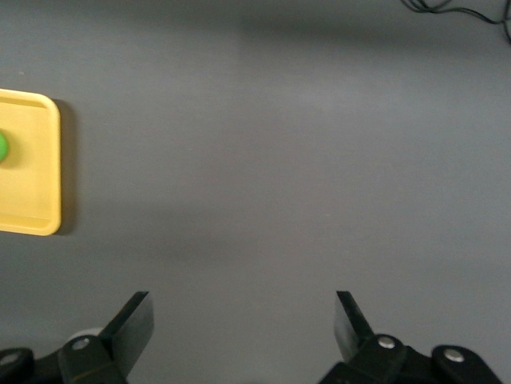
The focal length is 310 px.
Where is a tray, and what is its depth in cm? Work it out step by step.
Pixel: (29, 115)
Edge pixels: (30, 93), (30, 234)
Size in the image = 234 - 93 = 141 px
Actual size ≈ 26.3 cm
Distance from the camera = focal length * actual size / size in the image = 310 * 26.3 / 141 = 57.8 cm
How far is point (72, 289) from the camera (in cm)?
64.4
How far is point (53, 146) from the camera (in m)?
0.56
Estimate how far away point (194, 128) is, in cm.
57.1
